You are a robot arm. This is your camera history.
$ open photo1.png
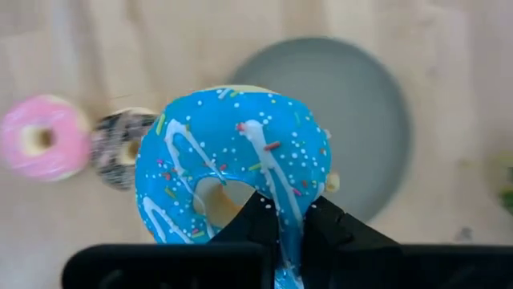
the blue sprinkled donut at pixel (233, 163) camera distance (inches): 3.3
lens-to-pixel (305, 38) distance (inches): 10.5
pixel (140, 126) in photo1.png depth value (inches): 9.7
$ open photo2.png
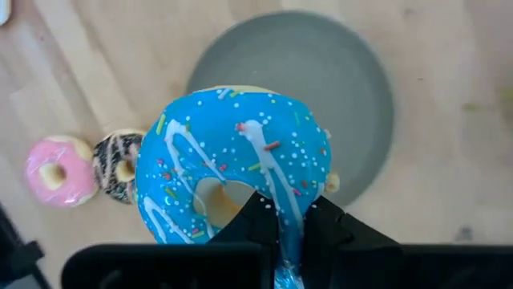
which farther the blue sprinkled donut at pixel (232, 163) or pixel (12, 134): pixel (12, 134)
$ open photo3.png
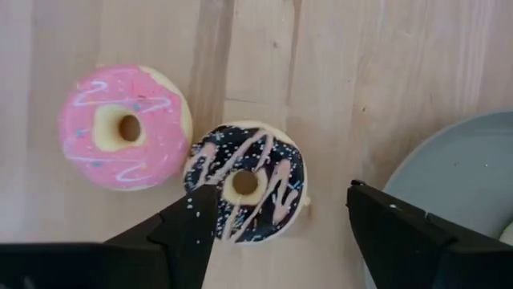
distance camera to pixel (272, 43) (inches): 7.4
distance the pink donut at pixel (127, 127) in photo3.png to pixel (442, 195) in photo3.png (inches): 9.2
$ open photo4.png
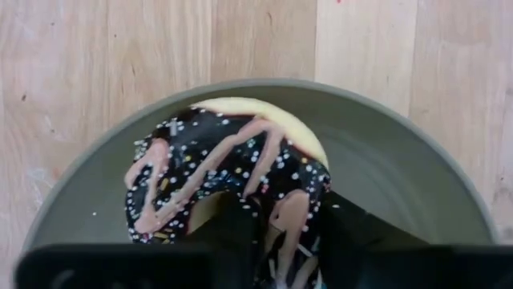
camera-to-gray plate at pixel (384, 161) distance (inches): 5.0
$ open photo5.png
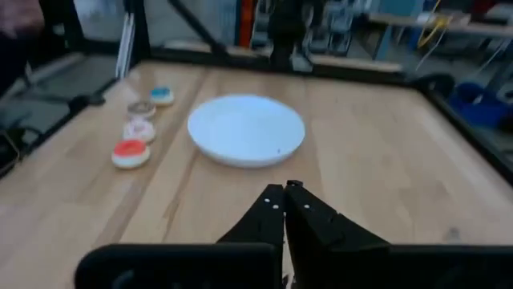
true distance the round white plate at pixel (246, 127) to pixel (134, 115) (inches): 7.7
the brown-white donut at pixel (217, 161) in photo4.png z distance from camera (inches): 3.3
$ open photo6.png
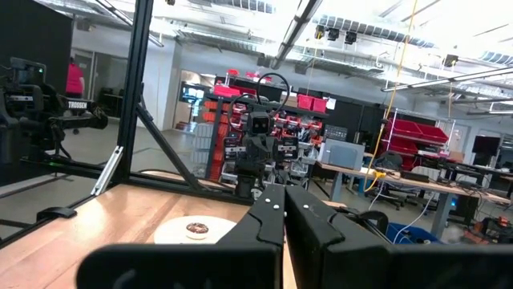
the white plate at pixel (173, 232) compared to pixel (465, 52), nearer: white plate at pixel (173, 232)
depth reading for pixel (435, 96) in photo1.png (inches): 10.8
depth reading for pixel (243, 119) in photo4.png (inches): 3.3
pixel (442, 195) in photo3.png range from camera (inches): 7.6
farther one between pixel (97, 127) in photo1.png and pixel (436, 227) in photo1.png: pixel (436, 227) in photo1.png
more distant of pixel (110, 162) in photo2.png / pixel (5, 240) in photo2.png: pixel (5, 240) in photo2.png
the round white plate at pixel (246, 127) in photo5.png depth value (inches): 18.1
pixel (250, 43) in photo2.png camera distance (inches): 10.0
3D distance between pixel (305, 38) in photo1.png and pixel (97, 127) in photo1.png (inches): 8.8
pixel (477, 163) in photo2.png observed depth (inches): 9.7
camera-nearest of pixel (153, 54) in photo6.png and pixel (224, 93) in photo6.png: pixel (224, 93) in photo6.png
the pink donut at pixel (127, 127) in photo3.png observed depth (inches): 6.9
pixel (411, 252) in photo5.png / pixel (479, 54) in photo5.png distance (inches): 175.8
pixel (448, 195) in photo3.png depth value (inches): 7.6
